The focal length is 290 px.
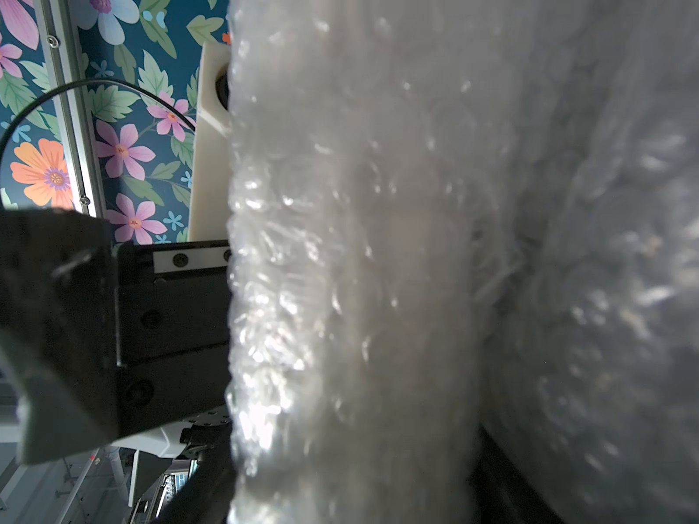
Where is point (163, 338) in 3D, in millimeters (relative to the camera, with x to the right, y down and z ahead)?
(-62, 24, 97)

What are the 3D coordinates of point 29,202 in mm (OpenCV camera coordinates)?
(-597, -104, 531)

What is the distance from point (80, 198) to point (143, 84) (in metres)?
0.218

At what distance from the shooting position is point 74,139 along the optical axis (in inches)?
18.33

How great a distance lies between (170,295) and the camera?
0.099 meters

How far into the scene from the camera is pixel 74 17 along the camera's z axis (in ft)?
1.383

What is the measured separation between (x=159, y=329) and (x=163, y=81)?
0.546 metres

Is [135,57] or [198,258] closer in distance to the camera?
[198,258]

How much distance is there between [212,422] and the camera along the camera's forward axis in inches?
12.18

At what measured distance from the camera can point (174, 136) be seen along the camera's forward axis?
519 millimetres

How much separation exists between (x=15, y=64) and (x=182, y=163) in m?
0.254

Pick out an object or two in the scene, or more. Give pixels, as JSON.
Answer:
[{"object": "wrap", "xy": [368, 271]}]

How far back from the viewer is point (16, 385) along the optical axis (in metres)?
0.068

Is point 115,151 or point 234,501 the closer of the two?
point 234,501

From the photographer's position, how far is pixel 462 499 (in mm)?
73

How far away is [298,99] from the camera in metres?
0.056

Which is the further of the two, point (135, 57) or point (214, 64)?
point (135, 57)

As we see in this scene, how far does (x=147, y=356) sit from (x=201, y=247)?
1.73 inches
